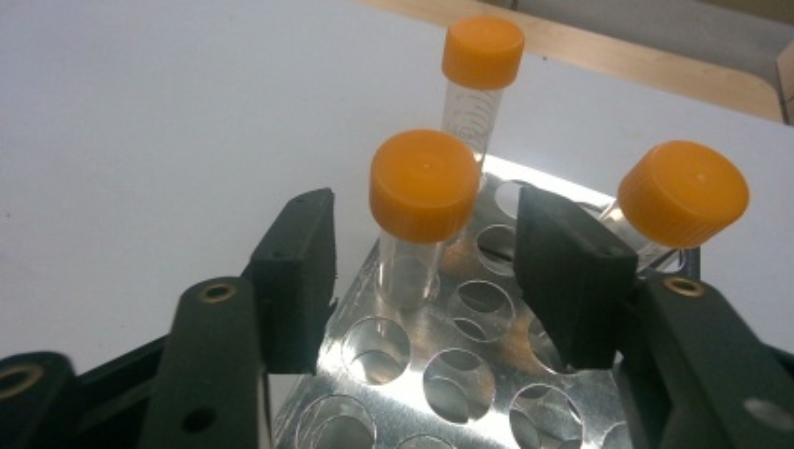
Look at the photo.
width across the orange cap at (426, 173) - 0.020 m.
